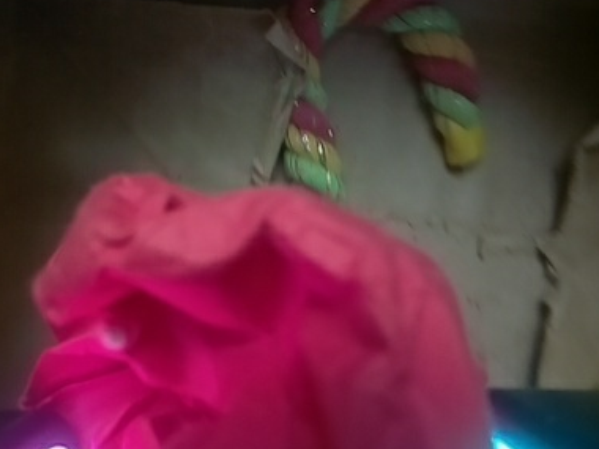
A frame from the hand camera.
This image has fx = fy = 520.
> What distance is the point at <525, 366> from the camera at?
17.2 centimeters
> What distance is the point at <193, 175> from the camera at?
16.7 centimeters
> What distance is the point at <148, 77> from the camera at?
16.8 centimeters
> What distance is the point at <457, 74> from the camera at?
16.8 centimeters
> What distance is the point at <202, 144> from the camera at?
16.8 centimeters
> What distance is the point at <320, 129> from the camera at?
16.5 centimeters
